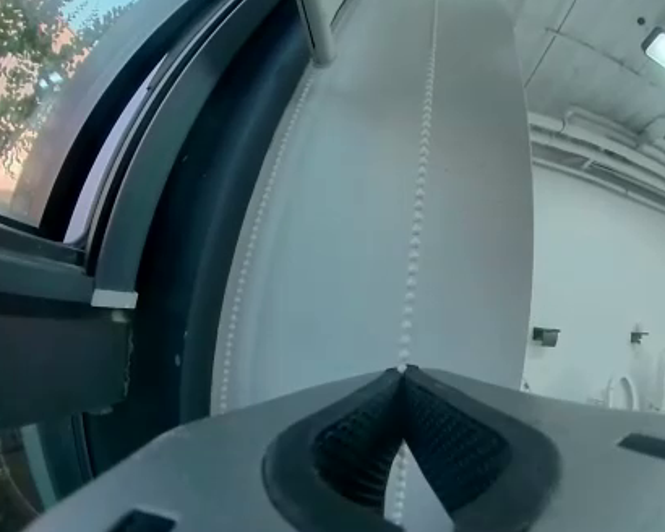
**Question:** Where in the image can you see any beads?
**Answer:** (425,146)

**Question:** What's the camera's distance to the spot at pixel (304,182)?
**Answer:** 7.4 inches.

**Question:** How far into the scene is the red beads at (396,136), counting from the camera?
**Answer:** Not in the image.

